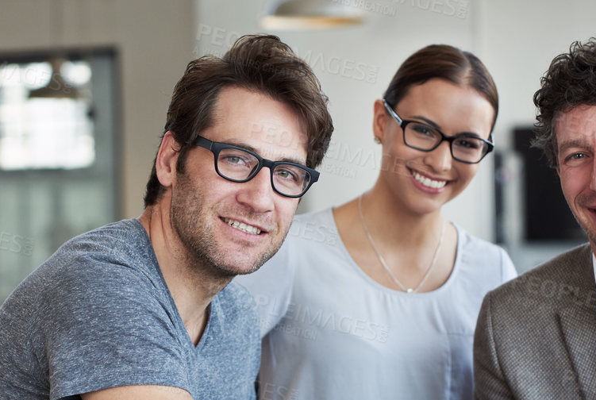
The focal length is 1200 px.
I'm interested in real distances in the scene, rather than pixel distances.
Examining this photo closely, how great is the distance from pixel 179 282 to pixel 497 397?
0.61 meters

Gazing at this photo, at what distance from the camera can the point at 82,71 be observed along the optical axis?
411 inches

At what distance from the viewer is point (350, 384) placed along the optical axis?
93.2 inches

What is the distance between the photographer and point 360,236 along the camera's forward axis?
8.24ft

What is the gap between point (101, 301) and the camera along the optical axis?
1654 mm

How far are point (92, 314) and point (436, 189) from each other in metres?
0.95

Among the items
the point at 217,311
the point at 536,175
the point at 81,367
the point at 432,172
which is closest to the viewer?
the point at 81,367

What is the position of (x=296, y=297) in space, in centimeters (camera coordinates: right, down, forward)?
(0, 20, 244)

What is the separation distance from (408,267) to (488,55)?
7.62 metres

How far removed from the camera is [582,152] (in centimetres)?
201

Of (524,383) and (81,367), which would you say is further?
(524,383)

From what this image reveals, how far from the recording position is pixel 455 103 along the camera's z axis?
2.38 m

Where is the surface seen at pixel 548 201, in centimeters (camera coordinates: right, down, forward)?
(196, 2, 951)

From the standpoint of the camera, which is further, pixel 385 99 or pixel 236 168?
pixel 385 99

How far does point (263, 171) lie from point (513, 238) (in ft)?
26.2

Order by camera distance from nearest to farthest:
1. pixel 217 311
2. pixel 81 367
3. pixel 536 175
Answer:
pixel 81 367
pixel 217 311
pixel 536 175

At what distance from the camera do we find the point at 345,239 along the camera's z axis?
251 centimetres

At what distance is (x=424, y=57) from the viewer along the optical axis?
2424 mm

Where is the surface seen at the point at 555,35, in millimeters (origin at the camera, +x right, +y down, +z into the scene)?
(2084, -1330, 9847)

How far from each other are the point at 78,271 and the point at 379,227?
95 cm

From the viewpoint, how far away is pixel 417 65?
2.41m

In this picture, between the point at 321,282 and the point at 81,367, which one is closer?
the point at 81,367

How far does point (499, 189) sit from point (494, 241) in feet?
1.72
